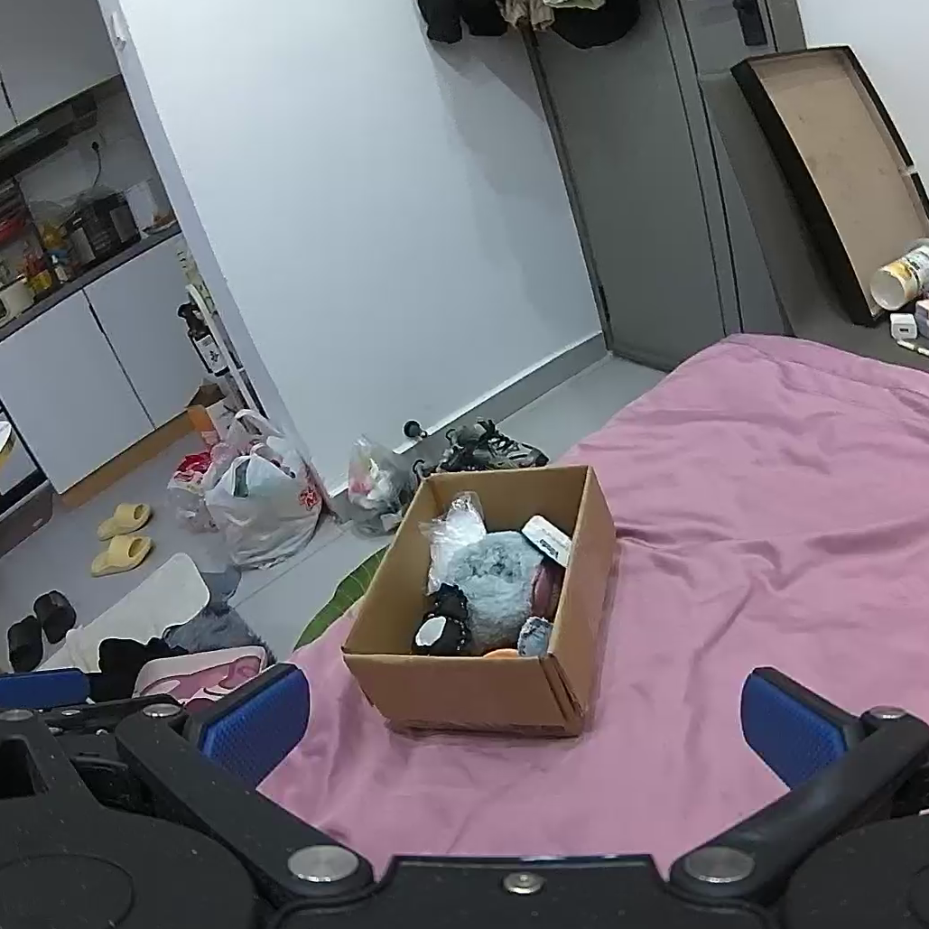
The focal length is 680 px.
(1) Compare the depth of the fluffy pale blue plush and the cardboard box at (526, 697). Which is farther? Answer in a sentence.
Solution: It would be the fluffy pale blue plush.
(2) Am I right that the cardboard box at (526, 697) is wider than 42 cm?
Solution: nope
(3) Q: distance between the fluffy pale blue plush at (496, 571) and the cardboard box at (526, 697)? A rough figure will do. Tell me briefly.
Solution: About 13 cm.
